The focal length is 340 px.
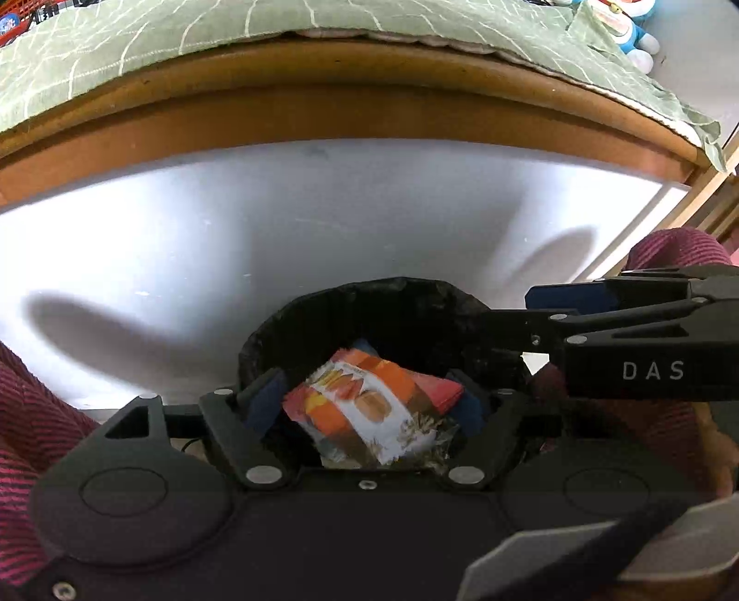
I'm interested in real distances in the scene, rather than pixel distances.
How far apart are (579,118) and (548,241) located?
221mm

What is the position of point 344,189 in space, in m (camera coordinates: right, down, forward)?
(-0.017, -0.077, 0.254)

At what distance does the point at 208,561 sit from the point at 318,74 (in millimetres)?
176

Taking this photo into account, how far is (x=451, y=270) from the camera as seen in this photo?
39.3cm

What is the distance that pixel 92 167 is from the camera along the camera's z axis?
149 mm

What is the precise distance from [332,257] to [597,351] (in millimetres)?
259

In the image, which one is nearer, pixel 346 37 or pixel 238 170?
pixel 346 37

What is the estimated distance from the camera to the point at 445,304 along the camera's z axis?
37.2 centimetres

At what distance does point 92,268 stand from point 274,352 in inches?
7.89

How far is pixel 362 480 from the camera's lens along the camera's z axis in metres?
0.061

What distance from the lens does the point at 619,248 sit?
0.463 metres

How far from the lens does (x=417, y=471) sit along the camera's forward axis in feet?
0.208

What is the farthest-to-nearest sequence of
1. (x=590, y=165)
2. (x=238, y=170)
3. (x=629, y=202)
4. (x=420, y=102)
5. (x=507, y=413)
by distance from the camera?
1. (x=629, y=202)
2. (x=590, y=165)
3. (x=238, y=170)
4. (x=420, y=102)
5. (x=507, y=413)

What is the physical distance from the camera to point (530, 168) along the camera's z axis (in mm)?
276

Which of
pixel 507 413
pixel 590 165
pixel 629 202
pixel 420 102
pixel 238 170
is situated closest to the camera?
pixel 507 413

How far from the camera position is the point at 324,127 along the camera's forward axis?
0.587ft

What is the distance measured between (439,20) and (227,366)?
1.573 feet

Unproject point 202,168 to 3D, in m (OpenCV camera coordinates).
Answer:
(-0.110, -0.082, 0.201)

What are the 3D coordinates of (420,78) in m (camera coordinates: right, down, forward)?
(0.027, -0.108, 0.150)

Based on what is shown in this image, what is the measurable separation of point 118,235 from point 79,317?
15.8 cm

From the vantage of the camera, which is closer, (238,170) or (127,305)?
(238,170)

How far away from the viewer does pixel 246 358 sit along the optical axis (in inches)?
11.80

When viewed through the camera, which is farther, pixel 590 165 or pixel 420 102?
pixel 590 165
